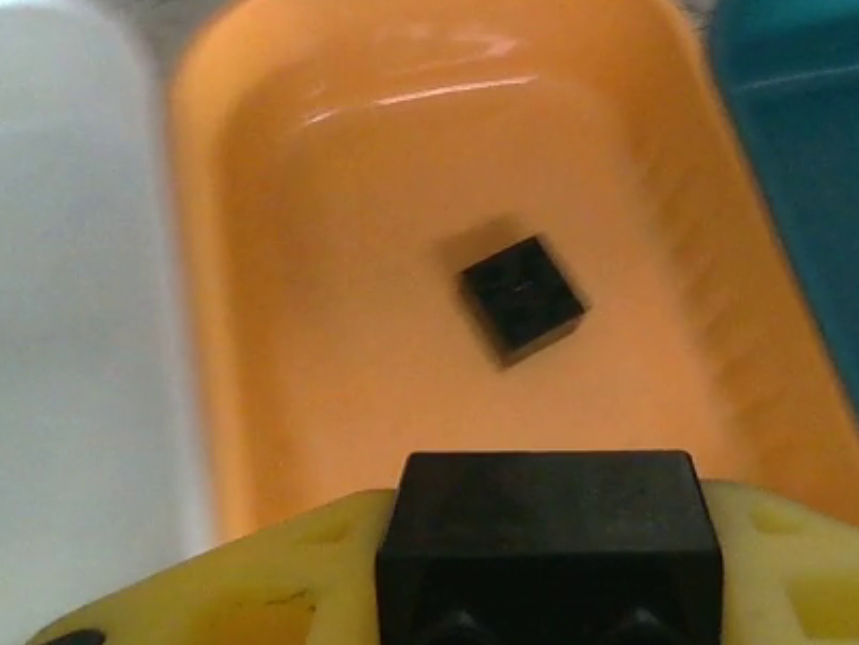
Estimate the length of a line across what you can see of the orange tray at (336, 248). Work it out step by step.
Actual size ≈ 16.0 cm
Edge pixels: (190, 286), (775, 233)
Size in pixels = √((775 - 190)² + (286 - 233)²) = 587 px
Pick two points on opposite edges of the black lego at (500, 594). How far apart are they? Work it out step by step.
Actual size ≈ 2.9 cm
Edge pixels: (377, 594), (723, 594)
Size in pixels = 723 - 377 = 346 px
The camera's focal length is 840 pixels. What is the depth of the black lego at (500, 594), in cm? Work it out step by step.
Distance from the camera = focal length × actual size / size in pixels = 840 × 2.9 / 346 = 7.0 cm
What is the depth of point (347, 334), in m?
0.276
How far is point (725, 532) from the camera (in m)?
0.077
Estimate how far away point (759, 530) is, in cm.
7.7
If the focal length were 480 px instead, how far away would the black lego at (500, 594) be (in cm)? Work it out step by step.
Distance from the camera = focal length × actual size / size in pixels = 480 × 2.9 / 346 = 4.0 cm
